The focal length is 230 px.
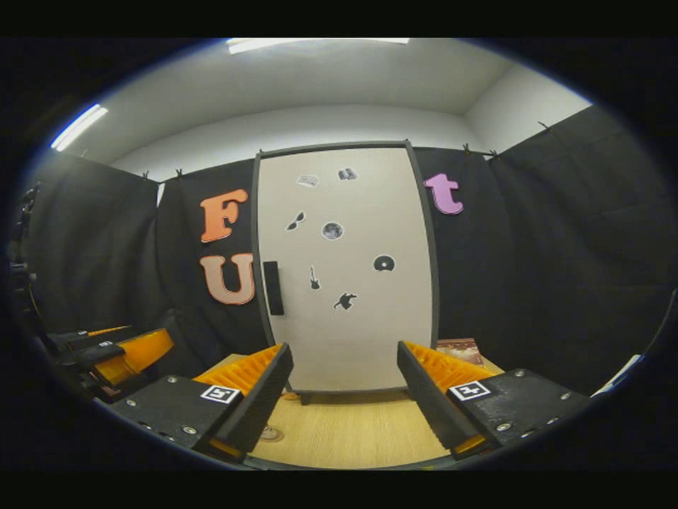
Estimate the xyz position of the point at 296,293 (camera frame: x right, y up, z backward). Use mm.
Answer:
(-83, -86, -428)

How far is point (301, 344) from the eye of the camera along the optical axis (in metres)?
0.424

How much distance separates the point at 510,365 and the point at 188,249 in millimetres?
1859

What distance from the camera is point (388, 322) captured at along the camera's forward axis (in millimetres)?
411

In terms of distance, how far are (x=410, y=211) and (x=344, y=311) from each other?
0.259 metres

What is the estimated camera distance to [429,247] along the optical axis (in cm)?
41.2

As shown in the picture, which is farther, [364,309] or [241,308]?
[241,308]

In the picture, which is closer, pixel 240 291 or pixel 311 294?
pixel 311 294

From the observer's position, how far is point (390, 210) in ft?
1.391

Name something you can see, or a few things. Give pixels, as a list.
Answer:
- ceiling (325, 78)

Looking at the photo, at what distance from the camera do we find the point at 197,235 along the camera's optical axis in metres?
0.971

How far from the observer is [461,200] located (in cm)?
102.5

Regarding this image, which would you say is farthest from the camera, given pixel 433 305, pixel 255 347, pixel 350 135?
pixel 350 135

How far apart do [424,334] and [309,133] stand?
1687 millimetres

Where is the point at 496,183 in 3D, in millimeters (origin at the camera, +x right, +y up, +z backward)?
(907, 475, -999)

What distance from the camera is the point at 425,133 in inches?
60.77

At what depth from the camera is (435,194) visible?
102.6 cm

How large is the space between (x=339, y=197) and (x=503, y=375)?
419 millimetres
